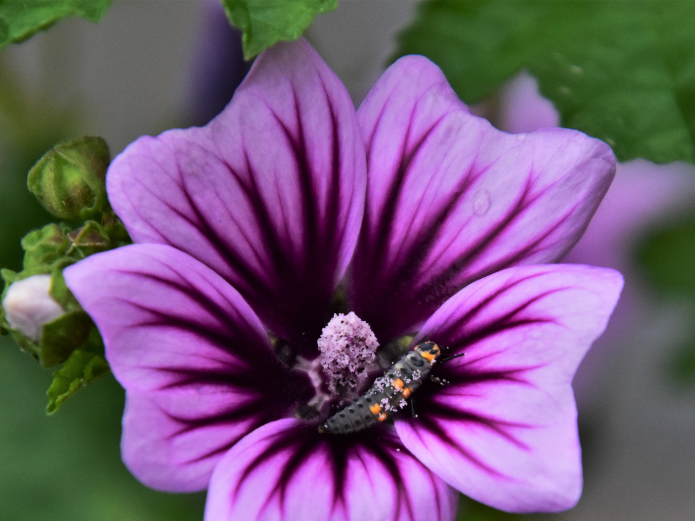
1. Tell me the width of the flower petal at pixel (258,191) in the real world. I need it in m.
0.020 m
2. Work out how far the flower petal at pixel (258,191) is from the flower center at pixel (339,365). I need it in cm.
1.8 cm
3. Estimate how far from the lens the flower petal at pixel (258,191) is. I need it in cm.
11.3 cm
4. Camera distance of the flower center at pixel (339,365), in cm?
12.3 cm
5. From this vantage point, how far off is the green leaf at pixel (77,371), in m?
0.111 m
